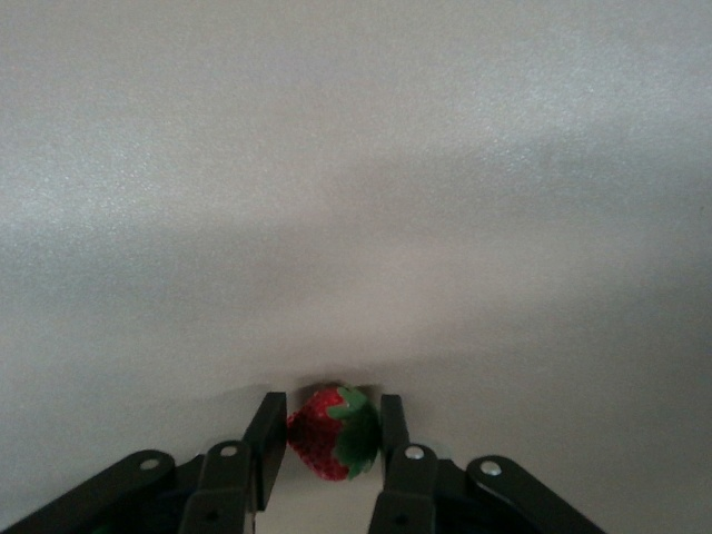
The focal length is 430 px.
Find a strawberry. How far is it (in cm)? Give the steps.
Position in the image: (324, 438)
Edge pixels: (307, 465), (371, 400)
Apparent size = sqrt((371 - 307)^2 + (465 - 400)^2) = 91 px
Actual size: about 3.1 cm
Depth = focal length * actual size / apparent size = 430 * 3.1 / 91 = 14.6 cm
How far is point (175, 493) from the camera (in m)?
0.106
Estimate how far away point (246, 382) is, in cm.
16.3
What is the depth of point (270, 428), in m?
0.136
